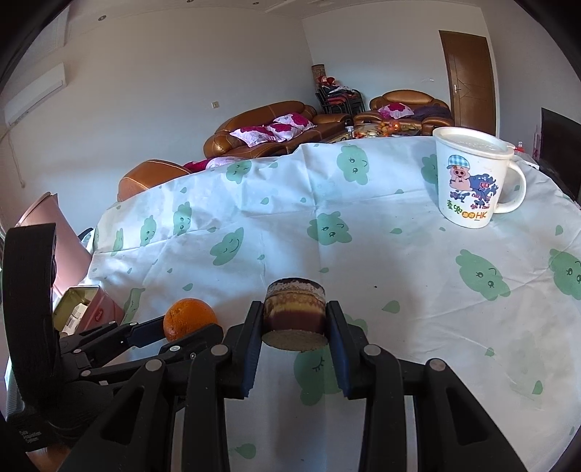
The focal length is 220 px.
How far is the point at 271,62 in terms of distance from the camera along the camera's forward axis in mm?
2663

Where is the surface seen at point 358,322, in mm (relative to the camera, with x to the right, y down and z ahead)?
(46, 51, 146)

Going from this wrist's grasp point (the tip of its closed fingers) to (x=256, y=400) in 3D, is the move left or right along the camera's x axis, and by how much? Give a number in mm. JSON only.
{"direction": "left", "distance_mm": 25}

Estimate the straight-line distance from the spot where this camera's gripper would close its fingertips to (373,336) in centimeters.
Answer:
5.7

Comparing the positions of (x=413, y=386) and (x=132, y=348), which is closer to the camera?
(x=413, y=386)

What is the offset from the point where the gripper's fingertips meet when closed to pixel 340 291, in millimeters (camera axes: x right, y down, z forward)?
(37, -3, 45)

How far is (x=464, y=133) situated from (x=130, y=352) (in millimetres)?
447

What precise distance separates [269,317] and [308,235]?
0.487ft

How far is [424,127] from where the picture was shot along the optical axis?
2232mm

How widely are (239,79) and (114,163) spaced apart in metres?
2.033

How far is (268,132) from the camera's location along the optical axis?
230.3cm

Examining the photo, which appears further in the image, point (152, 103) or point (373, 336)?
point (152, 103)

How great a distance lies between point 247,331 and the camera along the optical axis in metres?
0.089

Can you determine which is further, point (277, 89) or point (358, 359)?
point (277, 89)

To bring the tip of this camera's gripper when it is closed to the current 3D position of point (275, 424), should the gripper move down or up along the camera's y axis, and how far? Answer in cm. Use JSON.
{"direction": "down", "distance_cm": 7.0}

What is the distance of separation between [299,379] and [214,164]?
146.6 cm

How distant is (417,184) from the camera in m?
0.261

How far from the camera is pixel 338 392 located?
0.113 m

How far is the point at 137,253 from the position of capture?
325mm

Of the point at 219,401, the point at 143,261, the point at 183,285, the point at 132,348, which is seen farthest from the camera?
the point at 143,261

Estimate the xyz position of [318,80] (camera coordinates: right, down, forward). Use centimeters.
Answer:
(48.0, -321.1, 329.2)

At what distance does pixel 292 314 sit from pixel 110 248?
1.571 feet

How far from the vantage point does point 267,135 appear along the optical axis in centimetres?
223.4

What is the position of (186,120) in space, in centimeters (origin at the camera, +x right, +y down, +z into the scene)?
(-126.7, -154.2, 210.9)

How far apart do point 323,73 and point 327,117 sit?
4.973ft

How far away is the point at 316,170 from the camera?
296 millimetres

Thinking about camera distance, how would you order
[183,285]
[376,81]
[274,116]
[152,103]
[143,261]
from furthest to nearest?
[376,81]
[274,116]
[152,103]
[143,261]
[183,285]
